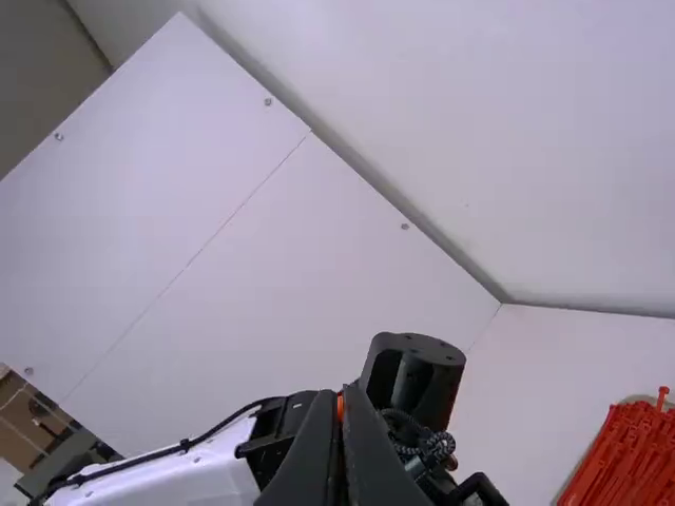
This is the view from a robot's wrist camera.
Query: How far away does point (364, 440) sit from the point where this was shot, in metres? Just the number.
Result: 0.068
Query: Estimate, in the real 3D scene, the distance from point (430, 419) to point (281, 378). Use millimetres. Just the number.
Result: 634
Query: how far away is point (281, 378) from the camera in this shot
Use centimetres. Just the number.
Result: 87.7
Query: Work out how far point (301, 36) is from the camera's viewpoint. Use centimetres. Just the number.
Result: 76.9
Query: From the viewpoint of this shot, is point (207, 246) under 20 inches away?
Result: no
